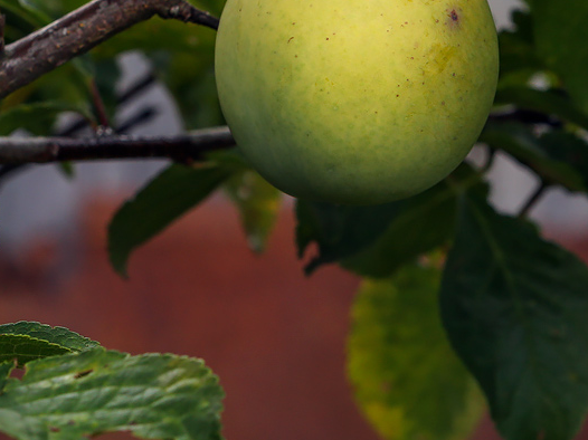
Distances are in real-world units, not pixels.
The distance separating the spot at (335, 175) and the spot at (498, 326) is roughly 10 centimeters.
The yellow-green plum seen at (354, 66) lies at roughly 27 centimeters from the camera.
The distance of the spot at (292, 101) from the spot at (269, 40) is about 1 centimeter.
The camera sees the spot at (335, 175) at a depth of 27 centimeters.
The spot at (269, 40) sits 27 centimeters from the camera.
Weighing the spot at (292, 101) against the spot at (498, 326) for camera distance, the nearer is the spot at (292, 101).
